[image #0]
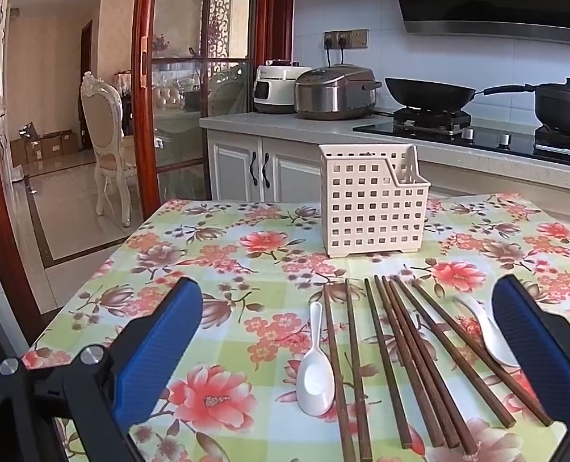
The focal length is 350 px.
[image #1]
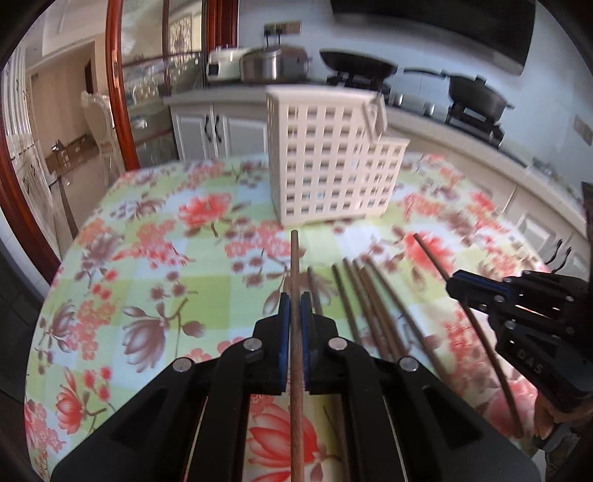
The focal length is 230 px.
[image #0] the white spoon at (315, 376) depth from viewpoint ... 0.277 m
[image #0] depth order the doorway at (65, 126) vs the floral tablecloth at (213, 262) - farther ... the doorway
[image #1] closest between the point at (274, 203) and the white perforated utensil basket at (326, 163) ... the white perforated utensil basket at (326, 163)
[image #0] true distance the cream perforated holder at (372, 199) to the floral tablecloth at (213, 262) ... 0.237 m
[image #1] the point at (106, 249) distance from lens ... 0.227 m
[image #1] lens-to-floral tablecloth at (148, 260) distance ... 0.219 m
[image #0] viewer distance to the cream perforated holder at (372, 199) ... 0.456 m
